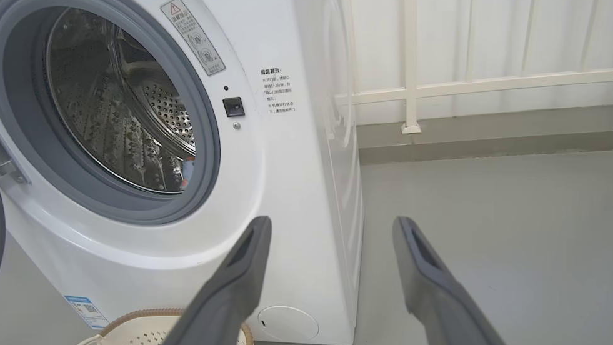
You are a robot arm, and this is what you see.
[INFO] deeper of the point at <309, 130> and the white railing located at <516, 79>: The white railing located at <516, 79>
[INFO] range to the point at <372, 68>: 43.0 in
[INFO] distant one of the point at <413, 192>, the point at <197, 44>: The point at <413, 192>
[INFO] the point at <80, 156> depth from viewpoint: 21.3 in
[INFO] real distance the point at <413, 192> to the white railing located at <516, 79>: 22.2 in
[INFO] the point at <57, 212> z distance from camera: 21.0 in
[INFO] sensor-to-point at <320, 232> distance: 16.4 in
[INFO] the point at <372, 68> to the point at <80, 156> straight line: 35.7 in
